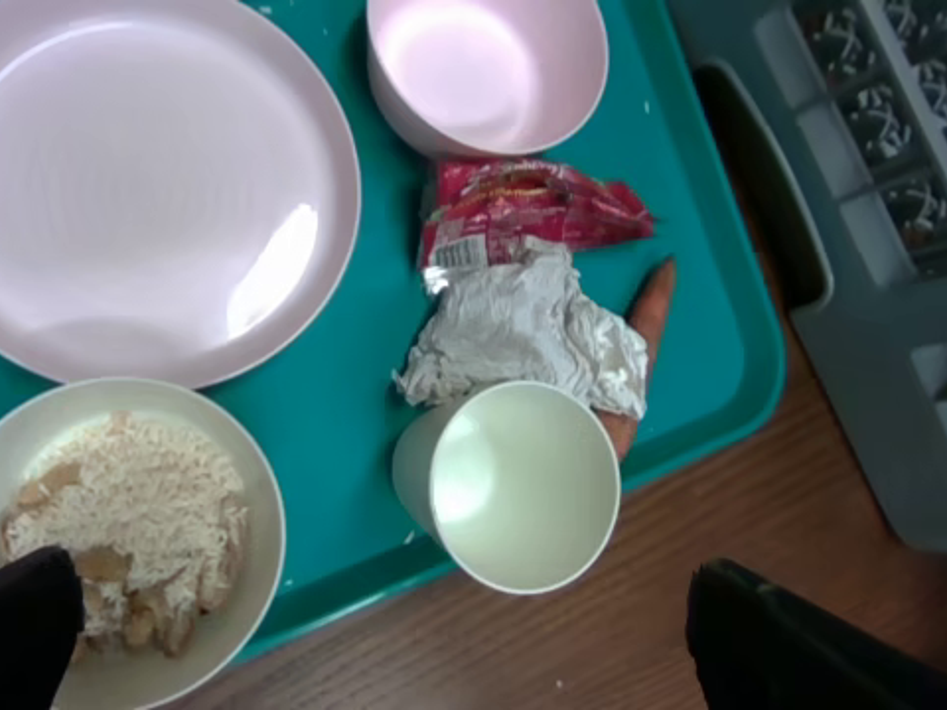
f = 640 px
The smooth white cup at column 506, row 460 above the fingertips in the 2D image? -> Yes
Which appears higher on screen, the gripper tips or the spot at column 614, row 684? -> The gripper tips
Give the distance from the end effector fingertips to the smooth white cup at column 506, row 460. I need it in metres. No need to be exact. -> 0.21 m
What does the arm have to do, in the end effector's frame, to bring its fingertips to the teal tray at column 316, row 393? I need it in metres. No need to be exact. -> Left 0.03 m, down 0.08 m, forward 0.19 m
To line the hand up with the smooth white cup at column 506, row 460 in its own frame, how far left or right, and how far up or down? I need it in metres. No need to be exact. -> Right 0.06 m, down 0.10 m
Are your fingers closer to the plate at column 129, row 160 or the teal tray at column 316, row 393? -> The teal tray
